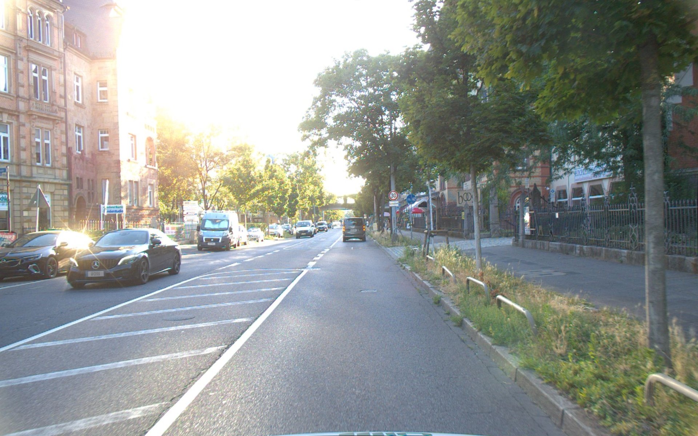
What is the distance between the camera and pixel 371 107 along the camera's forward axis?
113 feet

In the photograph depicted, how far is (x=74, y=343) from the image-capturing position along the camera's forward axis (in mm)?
7610

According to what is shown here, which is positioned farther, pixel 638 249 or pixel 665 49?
pixel 638 249

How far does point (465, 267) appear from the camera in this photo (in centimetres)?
1301

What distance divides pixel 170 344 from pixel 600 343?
5.07 metres

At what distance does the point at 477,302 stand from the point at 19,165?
116 feet

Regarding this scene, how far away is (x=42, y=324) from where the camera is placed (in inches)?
367

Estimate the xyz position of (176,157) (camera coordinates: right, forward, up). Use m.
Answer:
(-18.94, 62.38, 5.77)

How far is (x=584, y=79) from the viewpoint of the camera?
596 cm

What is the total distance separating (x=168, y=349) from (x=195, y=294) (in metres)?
5.64

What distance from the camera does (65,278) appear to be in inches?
739

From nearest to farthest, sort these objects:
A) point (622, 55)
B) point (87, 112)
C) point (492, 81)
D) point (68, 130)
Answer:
point (622, 55) < point (492, 81) < point (68, 130) < point (87, 112)

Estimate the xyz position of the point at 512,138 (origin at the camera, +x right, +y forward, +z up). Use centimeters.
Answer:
(279, 1038, 129)

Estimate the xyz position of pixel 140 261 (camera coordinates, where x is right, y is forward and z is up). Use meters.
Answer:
(-5.48, 15.04, -1.14)

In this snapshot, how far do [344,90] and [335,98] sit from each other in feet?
13.7

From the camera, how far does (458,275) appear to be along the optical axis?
12.1 m

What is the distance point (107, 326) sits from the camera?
8938mm

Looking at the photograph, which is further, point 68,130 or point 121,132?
point 121,132

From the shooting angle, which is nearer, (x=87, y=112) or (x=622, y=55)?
(x=622, y=55)

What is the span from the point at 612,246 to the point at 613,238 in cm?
192

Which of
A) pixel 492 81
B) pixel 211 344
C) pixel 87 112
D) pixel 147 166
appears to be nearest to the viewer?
pixel 492 81

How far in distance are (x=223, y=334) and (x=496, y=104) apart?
5463mm

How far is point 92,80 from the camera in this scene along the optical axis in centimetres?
4426
